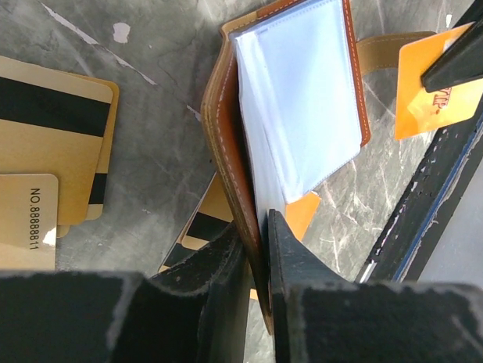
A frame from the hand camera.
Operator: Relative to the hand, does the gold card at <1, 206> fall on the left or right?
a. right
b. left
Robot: b
